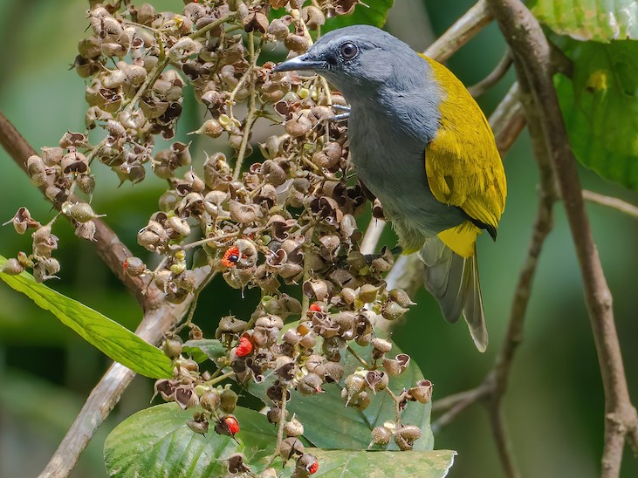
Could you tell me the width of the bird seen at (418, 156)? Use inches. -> 2.4in
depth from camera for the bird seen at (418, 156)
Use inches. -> 28.0in
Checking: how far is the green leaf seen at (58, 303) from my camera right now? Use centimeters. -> 53.5cm
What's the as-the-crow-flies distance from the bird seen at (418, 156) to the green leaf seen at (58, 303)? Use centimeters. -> 22.5cm
